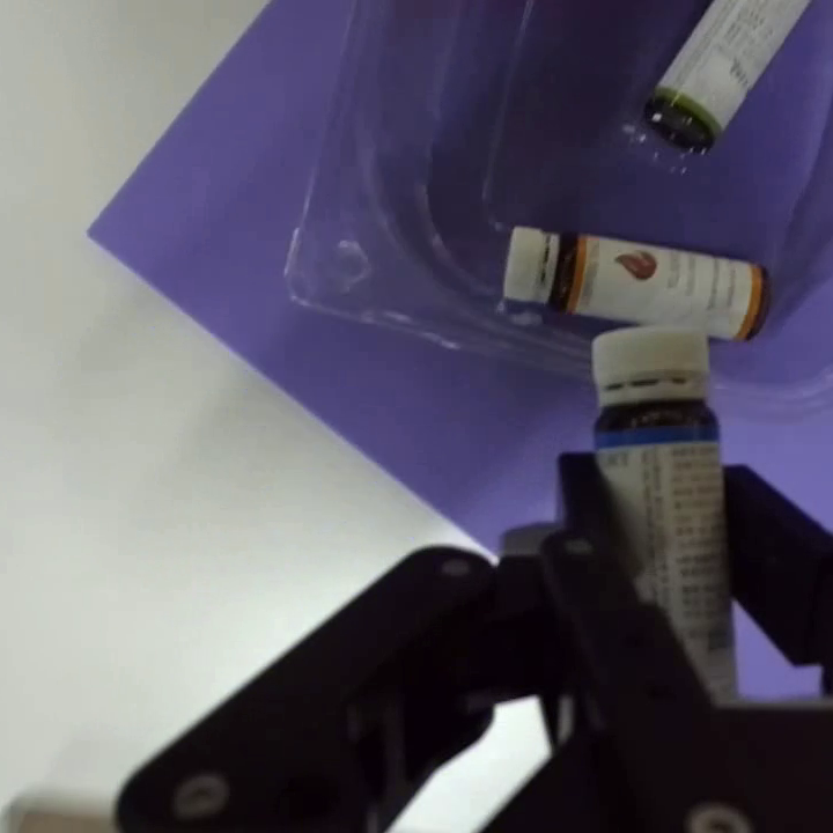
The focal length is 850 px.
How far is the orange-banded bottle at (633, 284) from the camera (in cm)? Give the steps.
Physical span ~ 7.6 cm
Edges: (506, 267), (762, 302)
Apparent span = sqrt((762 - 506)**2 + (302 - 267)**2) = 258 px
Depth = focal length * physical span / apparent span = 850 * 7.6 / 258 = 25.0 cm
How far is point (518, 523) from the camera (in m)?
0.281
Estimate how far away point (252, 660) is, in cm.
27.8
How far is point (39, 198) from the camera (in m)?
0.261
